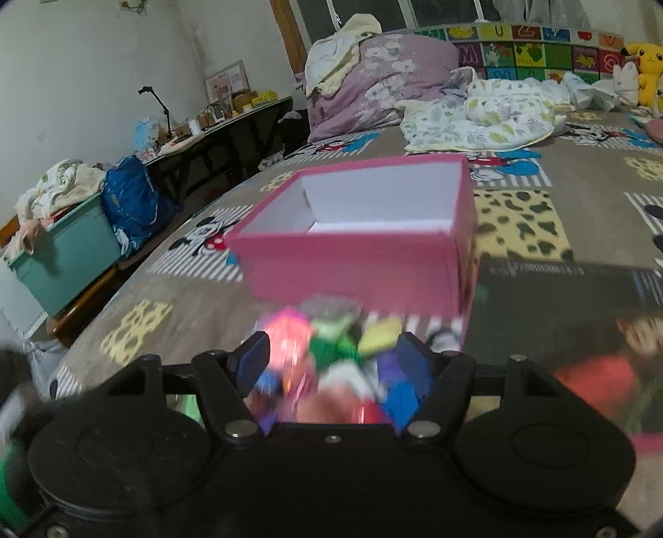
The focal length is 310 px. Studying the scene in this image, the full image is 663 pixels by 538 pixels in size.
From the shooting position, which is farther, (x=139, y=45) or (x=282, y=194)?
(x=139, y=45)

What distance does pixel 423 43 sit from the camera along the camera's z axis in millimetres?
1102

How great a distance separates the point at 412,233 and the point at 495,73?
1.623 metres

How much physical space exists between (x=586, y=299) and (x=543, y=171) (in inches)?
16.41

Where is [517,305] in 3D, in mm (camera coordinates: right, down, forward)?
(176, 36, 256)

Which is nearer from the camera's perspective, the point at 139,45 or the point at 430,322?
the point at 430,322

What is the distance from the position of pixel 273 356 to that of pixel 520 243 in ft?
1.138

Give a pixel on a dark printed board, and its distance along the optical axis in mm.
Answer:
[559,298], 241 mm

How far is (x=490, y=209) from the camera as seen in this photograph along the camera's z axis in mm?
453

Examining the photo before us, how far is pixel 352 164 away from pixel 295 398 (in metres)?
0.364

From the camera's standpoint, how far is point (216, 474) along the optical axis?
43 mm

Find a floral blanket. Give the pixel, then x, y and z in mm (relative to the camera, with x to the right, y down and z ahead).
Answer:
(480, 116), at (435, -447, 752)

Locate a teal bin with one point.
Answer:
[66, 257]

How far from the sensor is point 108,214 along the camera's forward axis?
105.0cm

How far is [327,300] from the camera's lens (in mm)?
342

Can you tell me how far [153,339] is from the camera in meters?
0.423

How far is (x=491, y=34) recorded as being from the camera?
1.075 metres

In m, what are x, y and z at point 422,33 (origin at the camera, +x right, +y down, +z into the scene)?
(0.474, -1.251, 1.239)

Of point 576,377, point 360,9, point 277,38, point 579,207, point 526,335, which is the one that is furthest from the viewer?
point 277,38

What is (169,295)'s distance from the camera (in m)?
0.522
